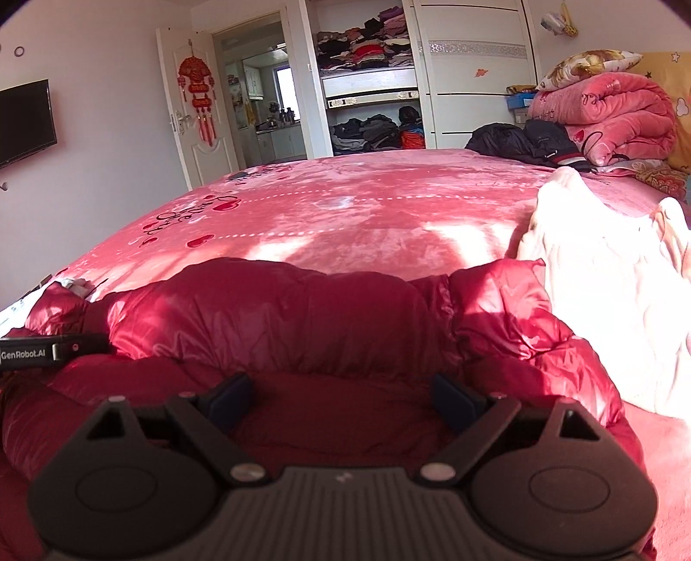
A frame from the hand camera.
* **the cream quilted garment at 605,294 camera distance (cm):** 17.7
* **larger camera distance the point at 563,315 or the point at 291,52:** point at 291,52
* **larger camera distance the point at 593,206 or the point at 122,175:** point at 122,175
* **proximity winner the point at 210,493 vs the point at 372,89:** point at 210,493
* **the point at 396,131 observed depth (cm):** 230.1
